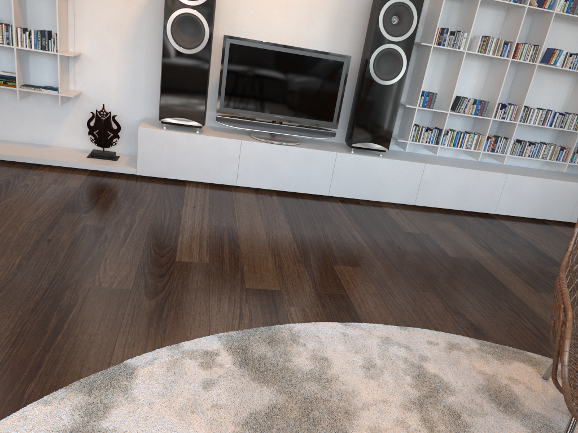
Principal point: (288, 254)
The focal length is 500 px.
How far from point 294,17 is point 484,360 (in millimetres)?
2516

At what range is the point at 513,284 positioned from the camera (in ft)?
8.47

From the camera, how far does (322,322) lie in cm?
192

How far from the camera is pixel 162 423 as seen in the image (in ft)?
4.30

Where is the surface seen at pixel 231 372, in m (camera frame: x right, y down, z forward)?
(-0.18, 0.37, 1.55)

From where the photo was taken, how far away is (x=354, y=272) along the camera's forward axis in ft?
7.89

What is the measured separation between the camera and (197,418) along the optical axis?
4.42ft

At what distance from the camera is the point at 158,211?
2.74 metres

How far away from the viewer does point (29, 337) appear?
1.56 metres

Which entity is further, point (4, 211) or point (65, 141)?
point (65, 141)

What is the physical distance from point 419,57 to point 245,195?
1545mm

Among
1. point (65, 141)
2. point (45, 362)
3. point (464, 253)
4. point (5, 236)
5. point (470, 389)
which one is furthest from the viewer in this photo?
point (65, 141)

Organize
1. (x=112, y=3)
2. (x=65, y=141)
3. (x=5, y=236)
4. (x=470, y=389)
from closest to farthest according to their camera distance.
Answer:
(x=470, y=389), (x=5, y=236), (x=112, y=3), (x=65, y=141)

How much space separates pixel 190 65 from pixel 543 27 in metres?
2.38

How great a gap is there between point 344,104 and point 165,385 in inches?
105

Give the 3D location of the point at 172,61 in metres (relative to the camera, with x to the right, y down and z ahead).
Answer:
(-0.70, -1.15, 2.99)

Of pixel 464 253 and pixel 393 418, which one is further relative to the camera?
pixel 464 253

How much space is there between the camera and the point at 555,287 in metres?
1.60

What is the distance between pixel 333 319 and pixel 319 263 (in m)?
0.52

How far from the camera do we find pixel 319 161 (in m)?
3.35

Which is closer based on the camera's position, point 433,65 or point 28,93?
point 28,93

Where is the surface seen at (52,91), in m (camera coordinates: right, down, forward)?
(-1.45, -1.00, 3.07)

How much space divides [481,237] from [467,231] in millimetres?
103
